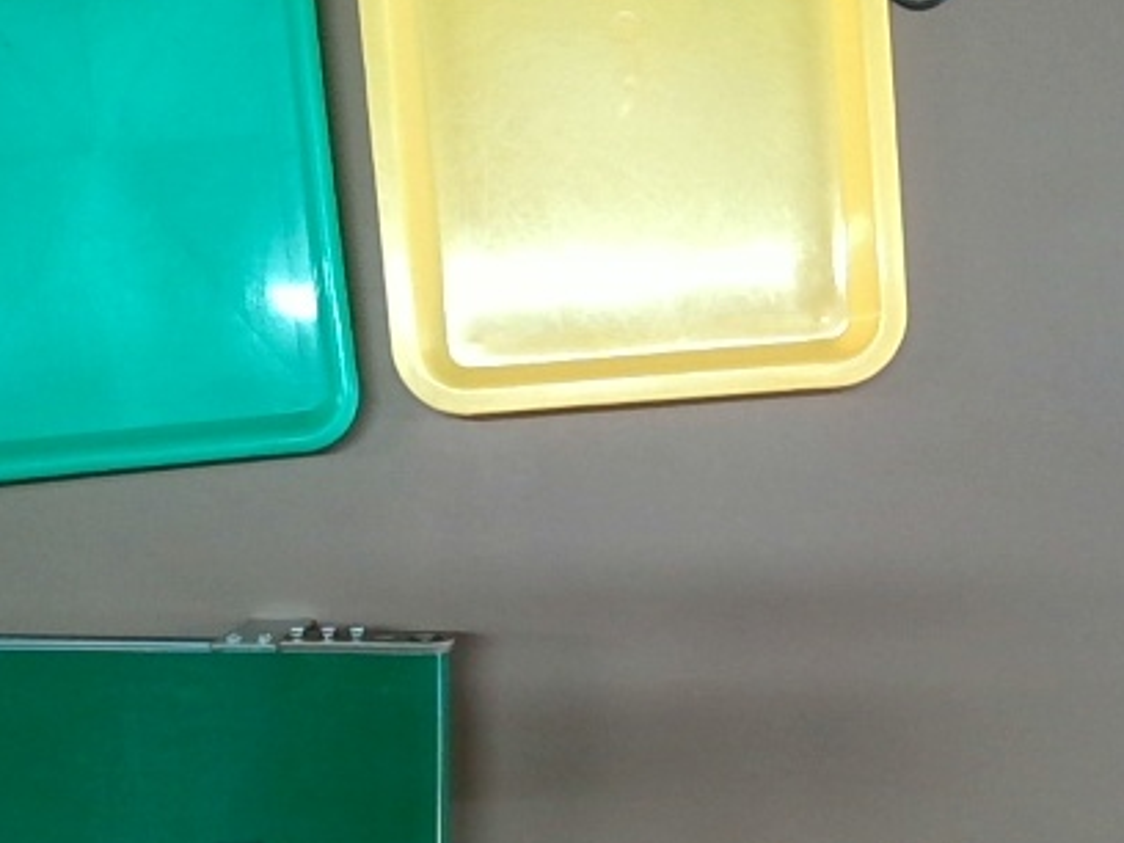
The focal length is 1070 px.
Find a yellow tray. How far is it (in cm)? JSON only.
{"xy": [632, 34], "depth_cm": 55.8}
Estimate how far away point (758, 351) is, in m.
0.57
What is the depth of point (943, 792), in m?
0.59
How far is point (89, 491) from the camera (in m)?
0.57
